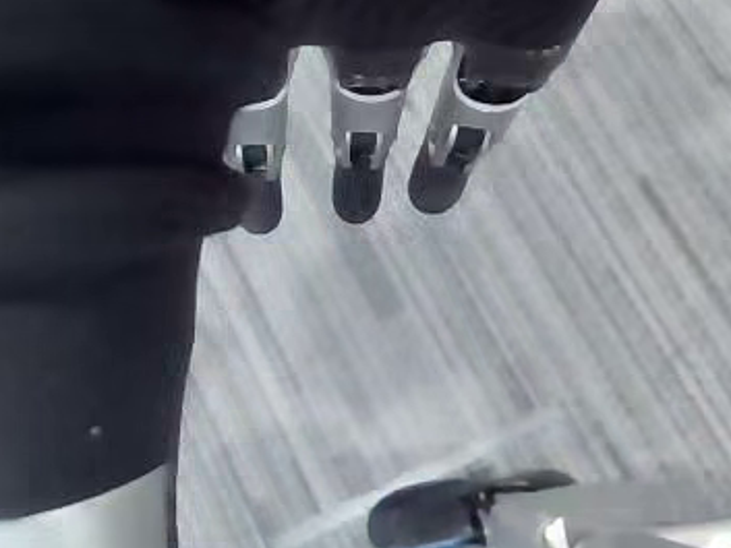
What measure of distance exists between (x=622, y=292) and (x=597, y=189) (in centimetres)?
9.8

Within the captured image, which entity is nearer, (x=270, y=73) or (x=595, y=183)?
(x=270, y=73)

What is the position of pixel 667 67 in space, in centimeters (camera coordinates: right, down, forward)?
(26.4, -17.9, 63.9)

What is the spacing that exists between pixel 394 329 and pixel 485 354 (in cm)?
8.8

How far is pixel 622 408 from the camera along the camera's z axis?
0.57 metres

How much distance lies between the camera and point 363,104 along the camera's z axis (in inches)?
6.05

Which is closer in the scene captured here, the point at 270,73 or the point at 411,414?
the point at 270,73

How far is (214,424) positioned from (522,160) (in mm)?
399

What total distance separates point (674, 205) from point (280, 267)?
361mm

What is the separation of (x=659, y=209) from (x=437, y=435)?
27.6 centimetres

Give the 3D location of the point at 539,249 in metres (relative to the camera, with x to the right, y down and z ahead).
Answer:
(0.157, -0.020, 0.618)

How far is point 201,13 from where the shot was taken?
0.05 metres

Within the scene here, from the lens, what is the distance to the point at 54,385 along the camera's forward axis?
0.05m

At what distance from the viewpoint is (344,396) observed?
615mm

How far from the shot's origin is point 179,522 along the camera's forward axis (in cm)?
61.5

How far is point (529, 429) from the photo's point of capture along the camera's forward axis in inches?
22.78

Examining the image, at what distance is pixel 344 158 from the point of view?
0.19m

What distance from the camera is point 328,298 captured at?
0.64 meters

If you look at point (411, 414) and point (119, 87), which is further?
point (411, 414)

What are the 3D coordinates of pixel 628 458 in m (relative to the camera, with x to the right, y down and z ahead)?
(0.224, 0.159, 0.559)

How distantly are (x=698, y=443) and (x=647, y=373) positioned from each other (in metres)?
0.07
